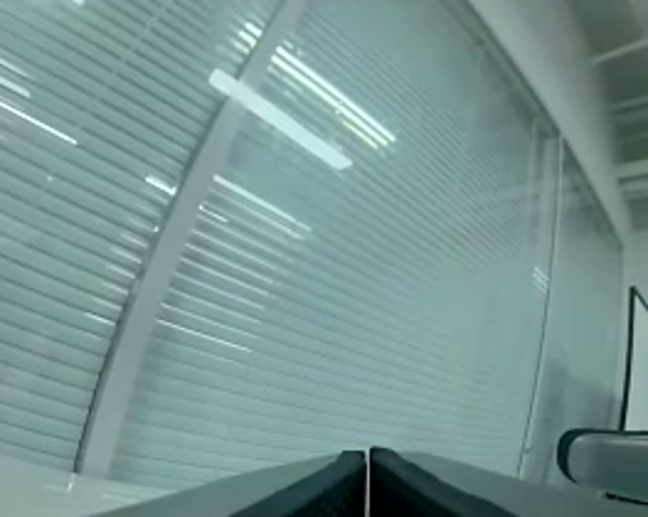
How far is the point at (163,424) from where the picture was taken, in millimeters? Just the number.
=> 443
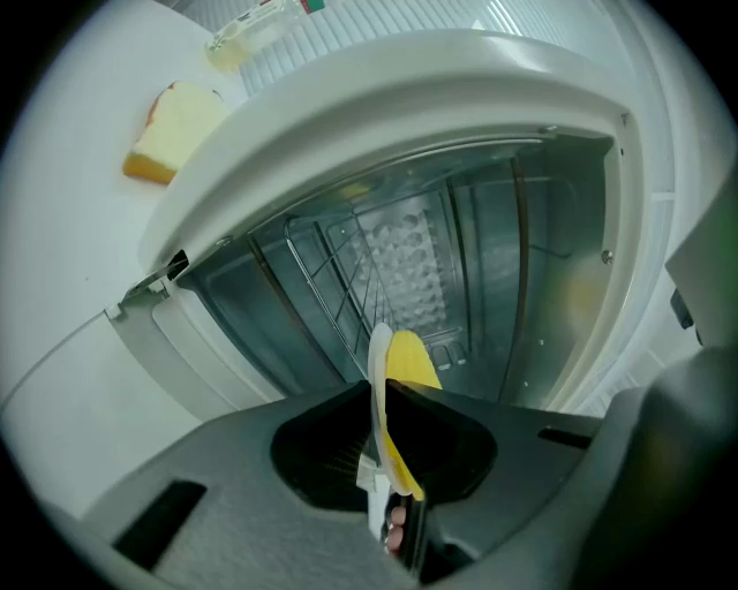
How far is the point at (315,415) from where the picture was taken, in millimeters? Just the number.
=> 61
